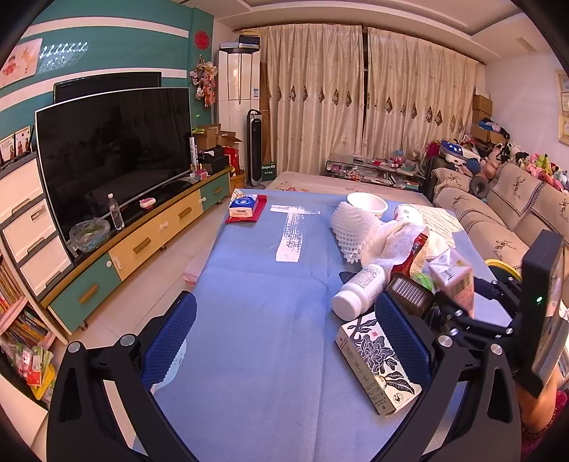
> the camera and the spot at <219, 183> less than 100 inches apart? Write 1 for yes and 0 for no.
1
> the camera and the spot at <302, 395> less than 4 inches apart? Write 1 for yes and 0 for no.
0
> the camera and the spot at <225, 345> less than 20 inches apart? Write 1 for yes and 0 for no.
1
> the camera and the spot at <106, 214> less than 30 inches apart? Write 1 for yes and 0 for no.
0
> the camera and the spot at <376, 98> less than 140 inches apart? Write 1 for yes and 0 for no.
1
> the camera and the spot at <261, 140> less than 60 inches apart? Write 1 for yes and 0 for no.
0
